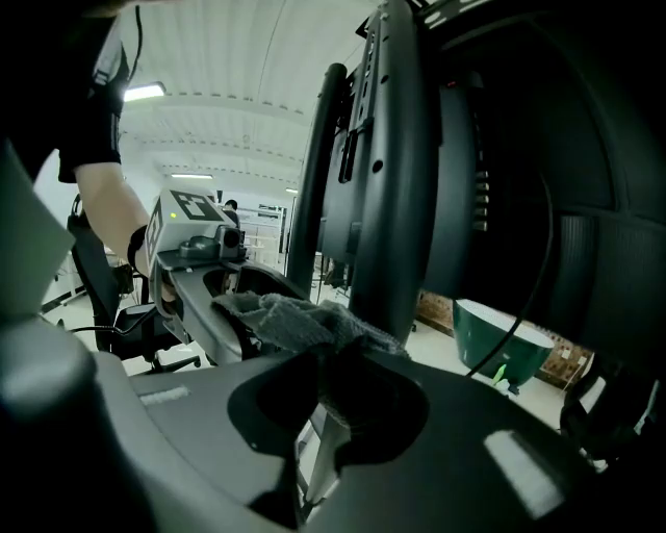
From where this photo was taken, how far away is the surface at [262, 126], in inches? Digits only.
78

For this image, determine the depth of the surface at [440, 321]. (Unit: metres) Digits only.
2.11

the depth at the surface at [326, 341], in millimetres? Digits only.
94

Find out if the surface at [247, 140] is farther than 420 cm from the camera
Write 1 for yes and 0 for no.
0

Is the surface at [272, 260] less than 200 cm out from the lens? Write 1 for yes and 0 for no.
0

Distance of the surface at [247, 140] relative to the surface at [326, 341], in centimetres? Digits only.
376

